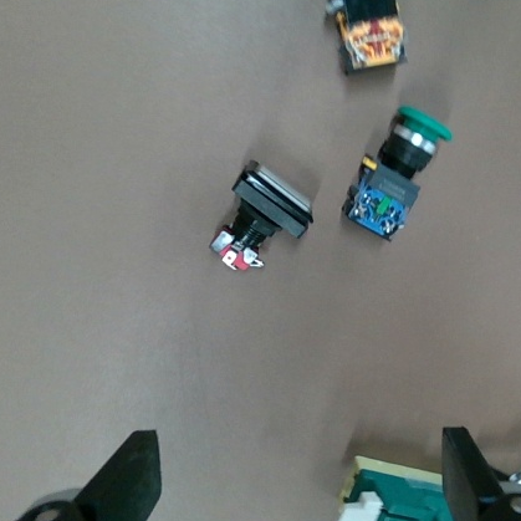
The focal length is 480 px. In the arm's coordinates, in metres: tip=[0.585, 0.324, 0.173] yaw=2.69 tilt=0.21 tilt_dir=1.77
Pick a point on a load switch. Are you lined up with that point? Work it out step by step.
Load switch: at (404, 520)
Going straight down, the gripper lands at: (280, 278)
Error right in the image: about 0.082 m
Error up in the image: about -0.178 m
Image right, in the arm's axes = (cos(yaw), sin(yaw)) = (cos(2.69), sin(2.69)) = (-0.900, 0.436)
Image up, in the arm's axes = (-sin(yaw), cos(yaw)) = (-0.436, -0.900)
Move = error right * image right + error up * image up = 0.082 * (-0.900, 0.436) + (-0.178) * (-0.436, -0.900) = (0.004, 0.196) m
Goal = tip + move = (0.585, 0.324) + (0.004, 0.196) = (0.589, 0.520) m
Distance to move = sqrt(0.004^2 + 0.196^2) = 0.196 m
Lined up (within 0.02 m)? 0.196 >= 0.02, so no
